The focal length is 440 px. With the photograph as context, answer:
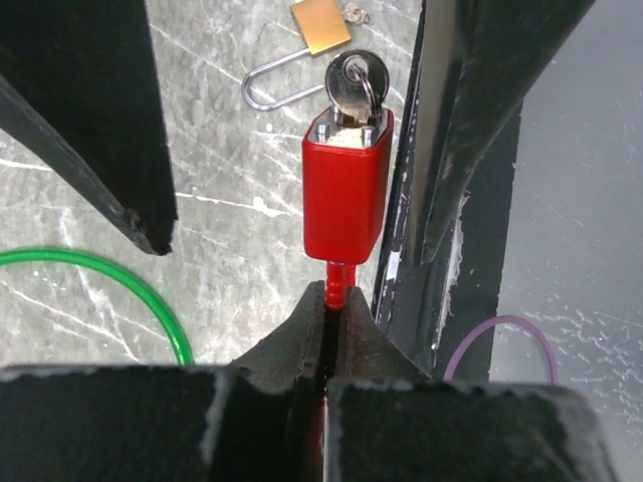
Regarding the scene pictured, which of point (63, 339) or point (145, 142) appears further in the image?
point (63, 339)

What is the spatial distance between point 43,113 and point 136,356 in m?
0.395

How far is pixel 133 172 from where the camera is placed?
102 millimetres

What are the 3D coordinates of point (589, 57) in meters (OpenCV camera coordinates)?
(0.299, -0.205, 0.457)

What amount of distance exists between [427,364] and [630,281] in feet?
0.777

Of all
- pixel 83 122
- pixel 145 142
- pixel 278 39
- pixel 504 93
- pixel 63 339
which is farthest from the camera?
pixel 278 39

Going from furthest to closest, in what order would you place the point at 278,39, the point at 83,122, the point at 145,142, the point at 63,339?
the point at 278,39 > the point at 63,339 > the point at 145,142 > the point at 83,122

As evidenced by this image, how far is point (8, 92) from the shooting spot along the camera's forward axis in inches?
2.84

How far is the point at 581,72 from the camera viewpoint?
1.493 ft

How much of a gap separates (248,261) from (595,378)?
37.3 centimetres

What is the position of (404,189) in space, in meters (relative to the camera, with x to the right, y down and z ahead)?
(0.086, -0.053, 0.443)

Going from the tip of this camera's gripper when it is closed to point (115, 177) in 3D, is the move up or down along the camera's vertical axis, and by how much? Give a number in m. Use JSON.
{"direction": "up", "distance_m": 0.032}

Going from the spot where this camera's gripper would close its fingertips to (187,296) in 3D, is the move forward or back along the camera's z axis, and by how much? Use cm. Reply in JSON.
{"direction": "forward", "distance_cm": 28.3}

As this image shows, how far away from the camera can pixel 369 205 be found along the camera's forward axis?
0.099 metres

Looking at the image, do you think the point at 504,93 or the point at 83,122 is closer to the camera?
the point at 504,93

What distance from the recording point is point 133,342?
0.428 metres

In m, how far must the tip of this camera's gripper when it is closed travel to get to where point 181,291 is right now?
0.319

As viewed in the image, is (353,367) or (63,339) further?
(63,339)

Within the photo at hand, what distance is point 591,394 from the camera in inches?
16.47

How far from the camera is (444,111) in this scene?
69mm

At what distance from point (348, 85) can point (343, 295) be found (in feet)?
0.184

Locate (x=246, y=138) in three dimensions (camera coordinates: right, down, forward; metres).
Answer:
(-0.075, -0.105, 0.450)

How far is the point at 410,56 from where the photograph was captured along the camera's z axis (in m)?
0.460

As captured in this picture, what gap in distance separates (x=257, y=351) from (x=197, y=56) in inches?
17.39

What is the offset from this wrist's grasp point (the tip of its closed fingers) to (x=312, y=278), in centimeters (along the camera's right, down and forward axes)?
(-1.4, 1.9, 28.6)

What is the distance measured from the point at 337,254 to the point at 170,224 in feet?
0.156

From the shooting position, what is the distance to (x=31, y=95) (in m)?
0.074
